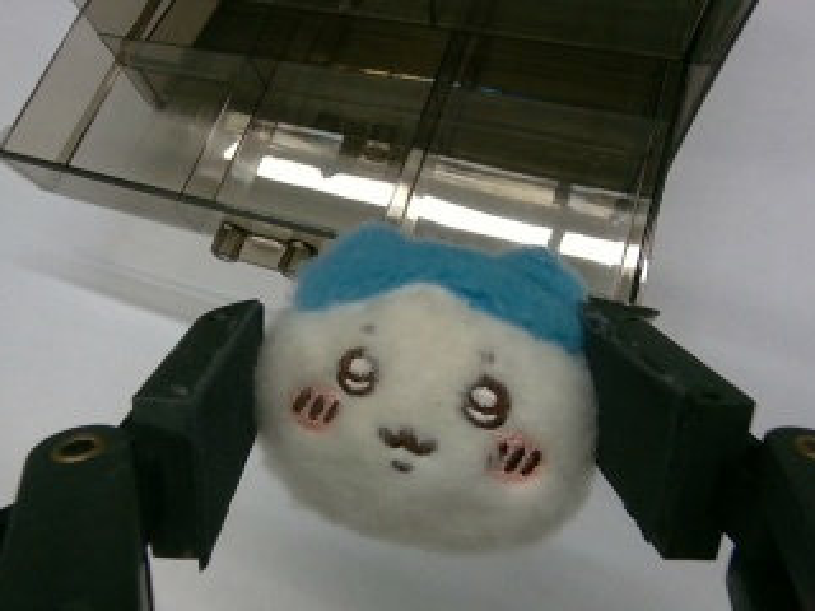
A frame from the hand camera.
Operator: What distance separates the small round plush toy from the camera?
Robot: about 3.0 inches
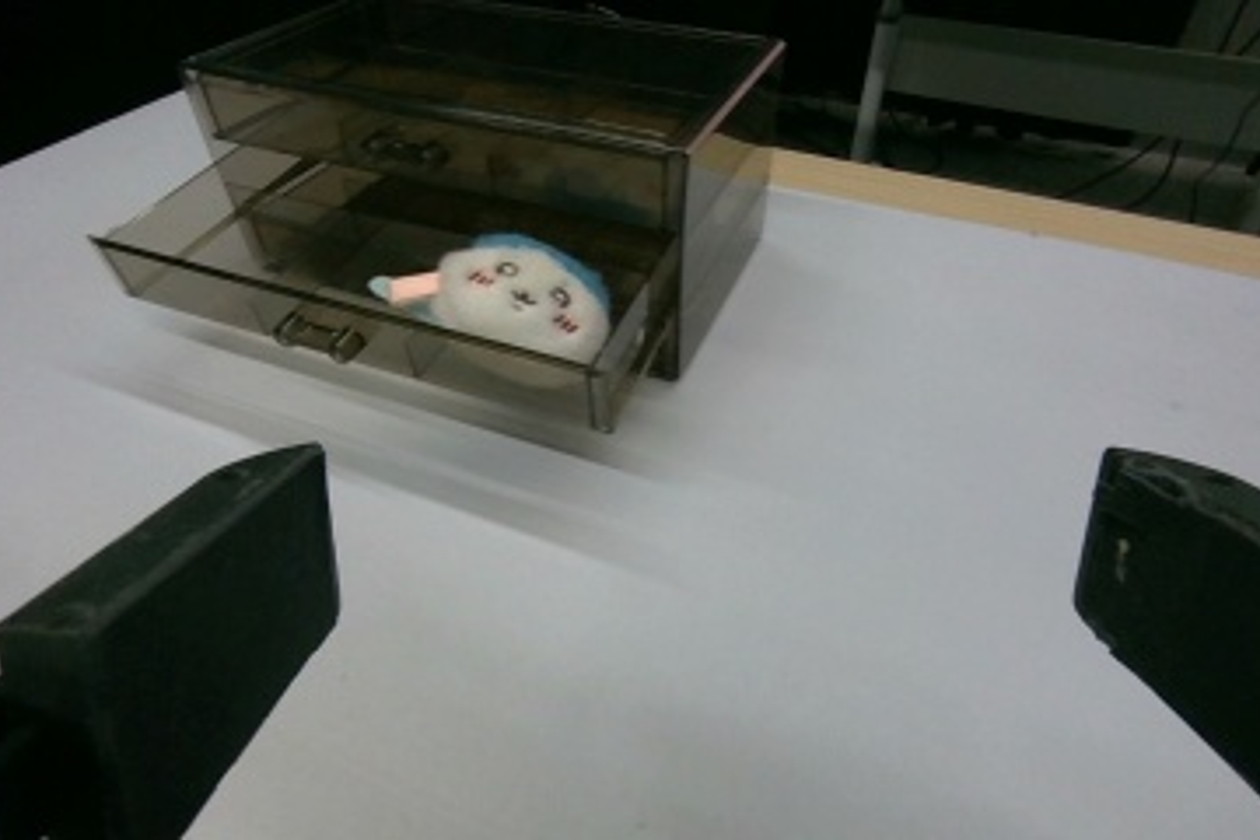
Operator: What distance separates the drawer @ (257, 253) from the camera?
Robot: about 13.9 inches
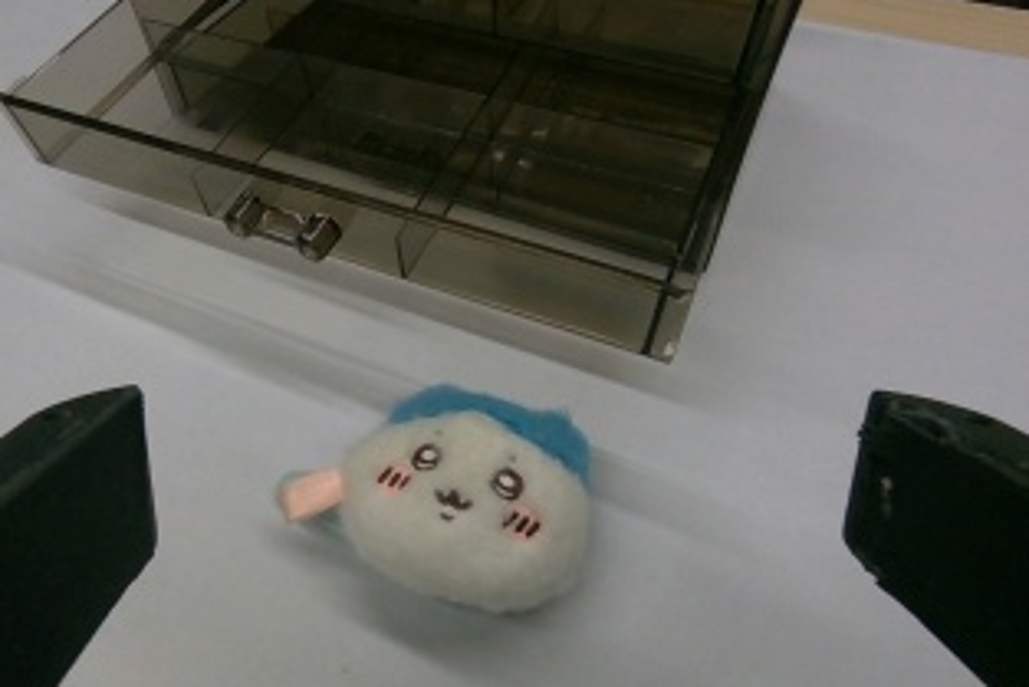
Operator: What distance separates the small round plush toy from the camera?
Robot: about 6.5 inches
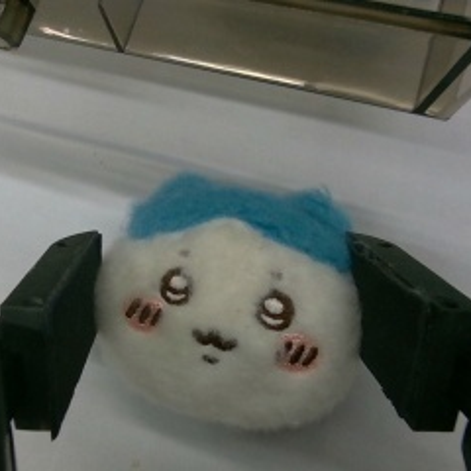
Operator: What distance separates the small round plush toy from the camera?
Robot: about 3.0 inches
